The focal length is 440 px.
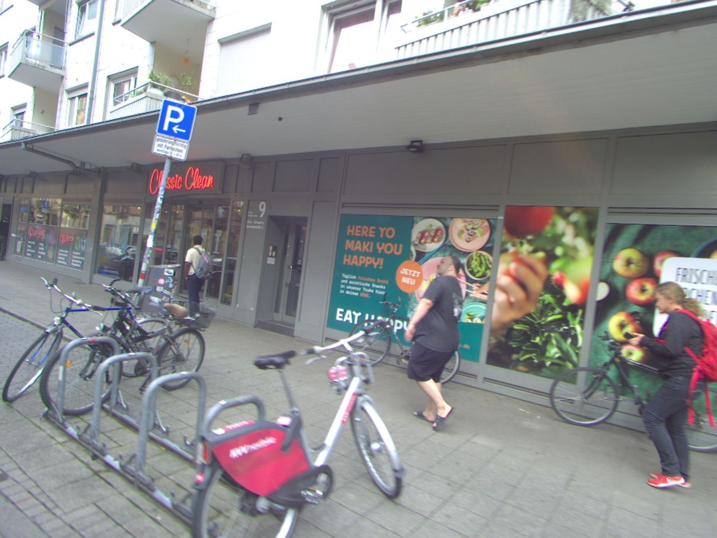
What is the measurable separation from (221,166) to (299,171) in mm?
2254

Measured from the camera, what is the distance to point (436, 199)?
6728 millimetres

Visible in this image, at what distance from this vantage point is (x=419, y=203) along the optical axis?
6.90 m

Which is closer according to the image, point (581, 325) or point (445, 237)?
point (581, 325)

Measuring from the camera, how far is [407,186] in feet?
23.2

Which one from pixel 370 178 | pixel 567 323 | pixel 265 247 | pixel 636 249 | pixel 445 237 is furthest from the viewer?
pixel 265 247

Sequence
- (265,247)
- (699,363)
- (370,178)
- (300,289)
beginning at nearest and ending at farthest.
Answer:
1. (699,363)
2. (370,178)
3. (265,247)
4. (300,289)

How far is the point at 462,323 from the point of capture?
4.48 metres

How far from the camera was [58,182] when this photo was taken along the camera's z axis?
15056 millimetres

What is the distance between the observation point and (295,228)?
909 centimetres

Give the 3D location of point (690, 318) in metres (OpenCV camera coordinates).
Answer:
(2.65, 0.38, 3.58)

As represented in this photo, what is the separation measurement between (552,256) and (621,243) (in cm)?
76

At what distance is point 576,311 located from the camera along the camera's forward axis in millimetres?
5469

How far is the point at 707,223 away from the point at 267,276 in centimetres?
701

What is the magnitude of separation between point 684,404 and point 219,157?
910 centimetres

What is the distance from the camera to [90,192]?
1351 centimetres

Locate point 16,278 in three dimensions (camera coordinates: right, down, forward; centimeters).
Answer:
(-977, 26, 1239)

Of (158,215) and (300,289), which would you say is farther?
(158,215)

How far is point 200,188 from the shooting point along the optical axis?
33.0ft

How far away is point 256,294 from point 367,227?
9.36 ft

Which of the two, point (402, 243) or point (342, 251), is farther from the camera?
point (342, 251)

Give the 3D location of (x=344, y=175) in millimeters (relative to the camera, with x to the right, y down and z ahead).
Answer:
(-257, -1580, 7812)

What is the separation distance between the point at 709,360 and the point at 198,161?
9.92 meters
